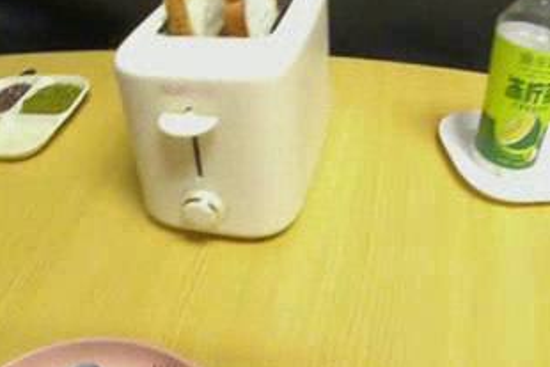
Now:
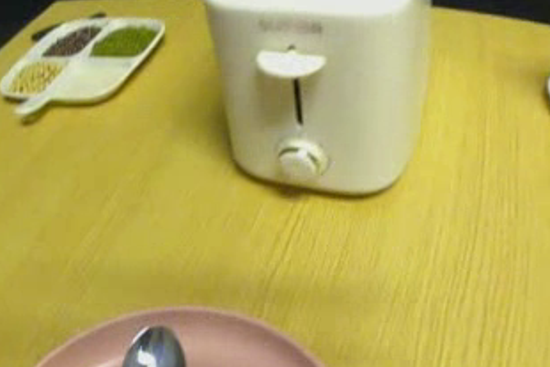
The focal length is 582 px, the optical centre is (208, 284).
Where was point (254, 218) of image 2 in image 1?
[164, 262]
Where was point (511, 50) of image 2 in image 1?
[406, 93]
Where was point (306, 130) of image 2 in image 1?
[206, 181]
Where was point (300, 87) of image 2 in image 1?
[199, 143]
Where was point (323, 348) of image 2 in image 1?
out of view
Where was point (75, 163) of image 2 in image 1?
[4, 214]
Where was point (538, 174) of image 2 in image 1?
[426, 211]
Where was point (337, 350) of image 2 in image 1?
out of view
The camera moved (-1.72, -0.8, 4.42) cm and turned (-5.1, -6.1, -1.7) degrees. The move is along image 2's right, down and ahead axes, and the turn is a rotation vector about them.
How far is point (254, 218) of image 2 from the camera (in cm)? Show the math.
In image 1: (164, 262)
Lens distortion: too large to triangulate
Depth by eye ~ 39.4 cm
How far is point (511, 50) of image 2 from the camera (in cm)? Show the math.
In image 1: (406, 93)
Lens distortion: too large to triangulate
Depth by eye ~ 48.0 cm
